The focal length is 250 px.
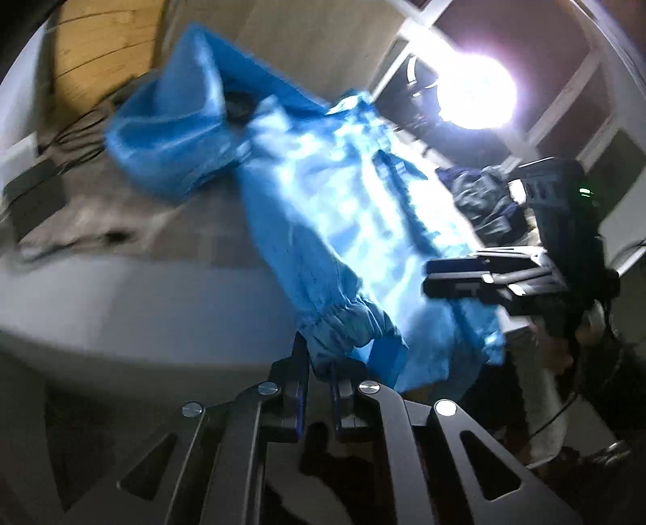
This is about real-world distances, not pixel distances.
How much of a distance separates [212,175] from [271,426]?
0.728 feet

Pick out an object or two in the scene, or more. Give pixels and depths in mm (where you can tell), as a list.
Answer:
- grey checked cloth [170,234]: 177 mm
- shiny blue garment [343,202]: 280 mm
- white table [121,315]: 127 mm
- bright lamp [477,97]

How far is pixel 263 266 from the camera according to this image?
0.209 metres

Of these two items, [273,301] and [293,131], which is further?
[293,131]

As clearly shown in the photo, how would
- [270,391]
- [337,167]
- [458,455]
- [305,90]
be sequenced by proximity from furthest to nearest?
[305,90] → [337,167] → [270,391] → [458,455]

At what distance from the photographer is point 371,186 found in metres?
0.339

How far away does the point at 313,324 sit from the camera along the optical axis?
0.379 ft

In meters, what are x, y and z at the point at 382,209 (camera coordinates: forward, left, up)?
(0.312, -0.079, 0.081)

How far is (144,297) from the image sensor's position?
0.142m

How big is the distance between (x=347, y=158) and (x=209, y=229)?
0.258m

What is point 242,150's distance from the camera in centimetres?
23.5

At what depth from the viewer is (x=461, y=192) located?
62.9 centimetres

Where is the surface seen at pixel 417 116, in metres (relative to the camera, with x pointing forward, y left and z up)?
(0.702, -0.336, 0.547)

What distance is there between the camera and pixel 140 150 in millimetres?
180

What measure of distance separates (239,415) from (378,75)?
30.67 inches

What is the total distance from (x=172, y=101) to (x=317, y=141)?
227 mm

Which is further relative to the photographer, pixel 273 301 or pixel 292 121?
pixel 292 121

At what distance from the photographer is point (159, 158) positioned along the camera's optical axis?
0.611 feet
